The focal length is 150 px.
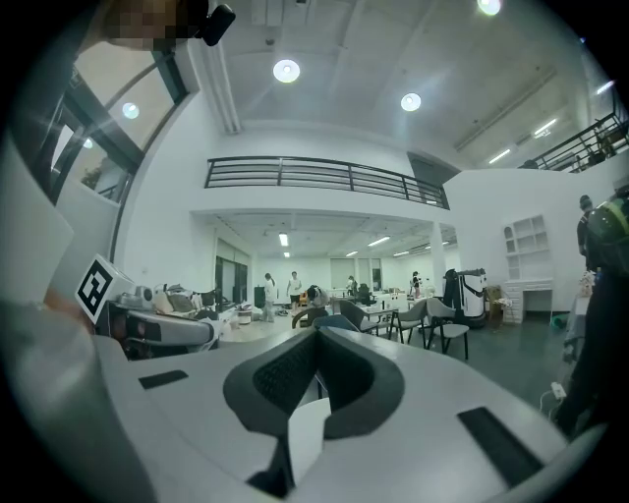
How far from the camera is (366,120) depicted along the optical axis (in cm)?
379.9

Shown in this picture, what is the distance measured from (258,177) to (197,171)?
1503mm

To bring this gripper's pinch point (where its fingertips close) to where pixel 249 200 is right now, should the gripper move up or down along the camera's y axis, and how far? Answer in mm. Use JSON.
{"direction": "up", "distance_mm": 1077}

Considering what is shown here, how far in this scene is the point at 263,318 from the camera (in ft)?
16.770

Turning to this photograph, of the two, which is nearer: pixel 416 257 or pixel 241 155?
pixel 241 155

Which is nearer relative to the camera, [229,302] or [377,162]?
[377,162]

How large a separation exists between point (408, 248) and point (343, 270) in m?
3.812

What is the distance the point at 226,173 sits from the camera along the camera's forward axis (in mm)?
3065

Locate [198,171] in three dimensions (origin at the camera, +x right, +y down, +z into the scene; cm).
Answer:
(-275.2, -186.3, 267.3)

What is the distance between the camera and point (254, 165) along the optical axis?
3.148 m

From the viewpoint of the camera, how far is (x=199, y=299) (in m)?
1.926

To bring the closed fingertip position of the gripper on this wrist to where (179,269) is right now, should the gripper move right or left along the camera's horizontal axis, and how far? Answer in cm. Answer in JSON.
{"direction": "left", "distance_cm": 271.4}

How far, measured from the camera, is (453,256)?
18.994ft

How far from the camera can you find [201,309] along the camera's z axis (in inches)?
60.63

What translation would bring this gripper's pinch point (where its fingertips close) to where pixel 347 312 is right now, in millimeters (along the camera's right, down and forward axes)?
(496, 912, 2085)

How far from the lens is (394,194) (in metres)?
3.767

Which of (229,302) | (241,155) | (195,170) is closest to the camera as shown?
(195,170)

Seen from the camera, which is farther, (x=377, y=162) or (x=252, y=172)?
(x=377, y=162)

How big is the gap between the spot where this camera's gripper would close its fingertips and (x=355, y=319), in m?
2.237

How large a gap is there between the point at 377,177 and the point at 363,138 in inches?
68.83

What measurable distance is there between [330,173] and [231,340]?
4.851 meters

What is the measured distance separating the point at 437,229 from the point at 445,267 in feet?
3.622

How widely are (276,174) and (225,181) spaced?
125.6 centimetres

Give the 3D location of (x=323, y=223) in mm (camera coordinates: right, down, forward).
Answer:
(232, -830, 4389)

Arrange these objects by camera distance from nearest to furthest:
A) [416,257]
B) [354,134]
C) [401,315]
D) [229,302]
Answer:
[401,315], [354,134], [229,302], [416,257]

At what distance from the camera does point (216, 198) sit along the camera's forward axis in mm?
2699

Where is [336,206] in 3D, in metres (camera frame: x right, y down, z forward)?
(0.436, -0.944, 3.062)
